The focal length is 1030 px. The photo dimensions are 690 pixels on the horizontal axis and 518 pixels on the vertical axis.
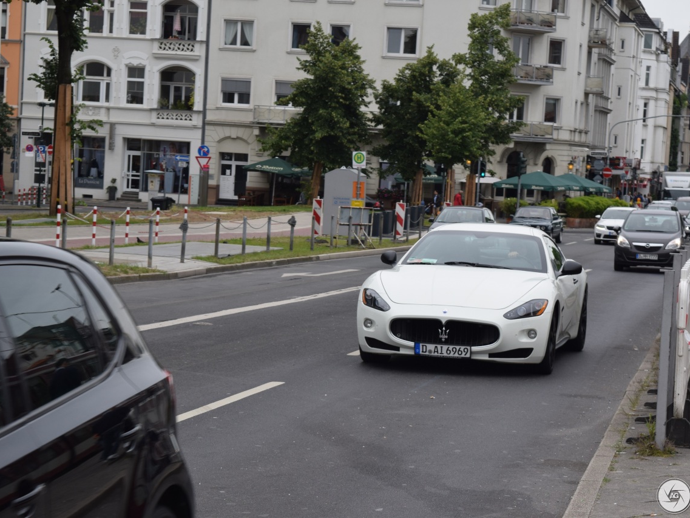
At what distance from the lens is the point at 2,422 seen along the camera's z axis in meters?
2.72

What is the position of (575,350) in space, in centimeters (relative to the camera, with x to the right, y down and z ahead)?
(277, 109, 1237)

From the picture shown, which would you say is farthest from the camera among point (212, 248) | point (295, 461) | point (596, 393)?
point (212, 248)

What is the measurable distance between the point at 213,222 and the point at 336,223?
6.22 m

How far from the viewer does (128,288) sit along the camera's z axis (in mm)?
17908

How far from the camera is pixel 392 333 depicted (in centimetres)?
1005

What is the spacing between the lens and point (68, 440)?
298cm

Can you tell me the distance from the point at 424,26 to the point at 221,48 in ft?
41.6

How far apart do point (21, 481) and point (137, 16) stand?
6254cm

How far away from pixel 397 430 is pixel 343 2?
5905cm

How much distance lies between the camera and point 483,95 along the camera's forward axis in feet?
189

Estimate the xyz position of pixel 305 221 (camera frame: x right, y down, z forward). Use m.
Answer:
(-1.68, -1.60, 44.06)

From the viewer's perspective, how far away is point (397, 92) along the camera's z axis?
5872cm

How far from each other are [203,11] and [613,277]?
1715 inches

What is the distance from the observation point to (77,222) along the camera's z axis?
107ft

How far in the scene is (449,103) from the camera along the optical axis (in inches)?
2039

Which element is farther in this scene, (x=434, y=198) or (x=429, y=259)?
(x=434, y=198)

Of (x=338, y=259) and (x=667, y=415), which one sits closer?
(x=667, y=415)

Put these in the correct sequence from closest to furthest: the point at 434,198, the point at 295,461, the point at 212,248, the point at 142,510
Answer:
the point at 142,510
the point at 295,461
the point at 212,248
the point at 434,198

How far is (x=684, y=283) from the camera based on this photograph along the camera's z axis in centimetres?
725

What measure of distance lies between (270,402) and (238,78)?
2259 inches

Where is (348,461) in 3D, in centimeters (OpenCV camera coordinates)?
(2, 130, 663)

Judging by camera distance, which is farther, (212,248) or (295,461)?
(212,248)
